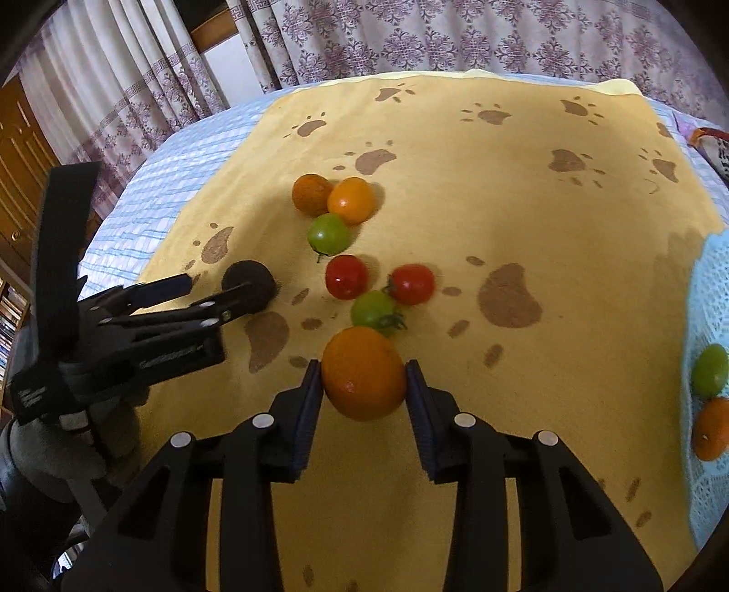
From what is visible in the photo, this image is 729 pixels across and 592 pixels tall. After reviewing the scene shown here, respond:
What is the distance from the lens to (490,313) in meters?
0.15

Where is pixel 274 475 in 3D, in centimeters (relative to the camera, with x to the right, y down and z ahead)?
(-2.3, 4.8, 6.2)

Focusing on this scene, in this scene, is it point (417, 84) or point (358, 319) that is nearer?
point (358, 319)

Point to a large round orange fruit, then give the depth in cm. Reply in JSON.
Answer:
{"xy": [363, 373], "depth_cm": 10.5}

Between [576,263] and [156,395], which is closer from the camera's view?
[576,263]

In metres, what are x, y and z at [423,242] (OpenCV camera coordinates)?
(0.042, -0.038, 0.185)

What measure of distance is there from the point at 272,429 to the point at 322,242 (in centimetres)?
13.8

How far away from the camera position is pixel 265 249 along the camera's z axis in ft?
0.72

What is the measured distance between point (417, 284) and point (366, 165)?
15.2 cm

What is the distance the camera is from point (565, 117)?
0.21 meters

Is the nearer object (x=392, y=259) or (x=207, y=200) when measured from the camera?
(x=392, y=259)

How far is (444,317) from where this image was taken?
0.509ft

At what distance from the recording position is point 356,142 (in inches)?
10.84

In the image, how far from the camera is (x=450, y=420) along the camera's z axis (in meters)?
0.08

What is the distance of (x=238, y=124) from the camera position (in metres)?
0.43

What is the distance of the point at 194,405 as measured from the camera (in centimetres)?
16.4

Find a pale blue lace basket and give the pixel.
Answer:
(710, 291)

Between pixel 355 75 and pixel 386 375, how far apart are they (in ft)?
2.64

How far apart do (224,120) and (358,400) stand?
26.24 inches
